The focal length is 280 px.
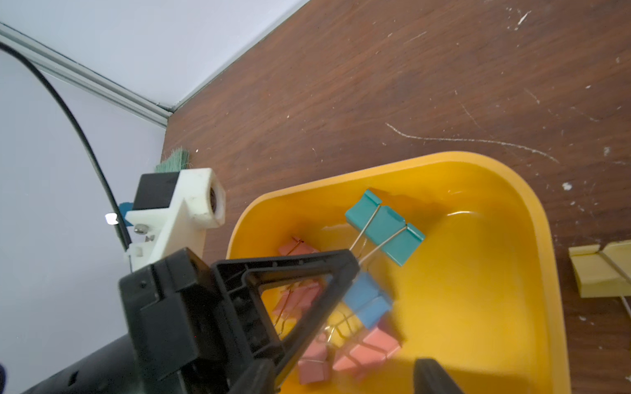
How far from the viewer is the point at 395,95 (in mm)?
285

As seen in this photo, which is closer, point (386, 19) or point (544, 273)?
point (544, 273)

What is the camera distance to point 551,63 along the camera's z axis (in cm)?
20.3

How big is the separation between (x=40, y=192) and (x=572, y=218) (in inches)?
29.37

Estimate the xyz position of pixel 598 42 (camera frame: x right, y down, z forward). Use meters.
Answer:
(0.196, -0.100, 0.188)

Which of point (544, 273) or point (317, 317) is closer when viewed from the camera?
point (544, 273)

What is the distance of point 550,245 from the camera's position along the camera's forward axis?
0.12 metres

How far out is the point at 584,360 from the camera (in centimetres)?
14.1

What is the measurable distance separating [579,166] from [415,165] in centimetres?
10.9

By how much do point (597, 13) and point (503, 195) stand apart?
0.16 m

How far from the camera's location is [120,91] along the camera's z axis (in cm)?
64.6

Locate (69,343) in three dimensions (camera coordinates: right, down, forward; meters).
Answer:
(-0.432, 0.241, 0.495)

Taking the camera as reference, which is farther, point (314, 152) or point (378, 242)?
point (314, 152)

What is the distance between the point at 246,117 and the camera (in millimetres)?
462

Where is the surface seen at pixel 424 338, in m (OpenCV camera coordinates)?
(0.080, 0.097, 0.193)

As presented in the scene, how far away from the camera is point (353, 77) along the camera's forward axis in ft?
1.09

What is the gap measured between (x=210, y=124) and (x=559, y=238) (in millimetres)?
537

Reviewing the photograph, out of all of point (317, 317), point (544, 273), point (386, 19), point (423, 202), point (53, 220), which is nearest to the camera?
point (544, 273)

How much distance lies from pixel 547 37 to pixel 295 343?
10.70 inches

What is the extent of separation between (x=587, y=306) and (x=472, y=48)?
207mm

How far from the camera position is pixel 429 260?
0.685 ft

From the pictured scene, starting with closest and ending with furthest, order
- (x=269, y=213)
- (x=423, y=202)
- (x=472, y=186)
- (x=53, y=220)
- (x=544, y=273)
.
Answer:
(x=544, y=273), (x=472, y=186), (x=423, y=202), (x=269, y=213), (x=53, y=220)

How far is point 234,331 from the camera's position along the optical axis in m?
0.13
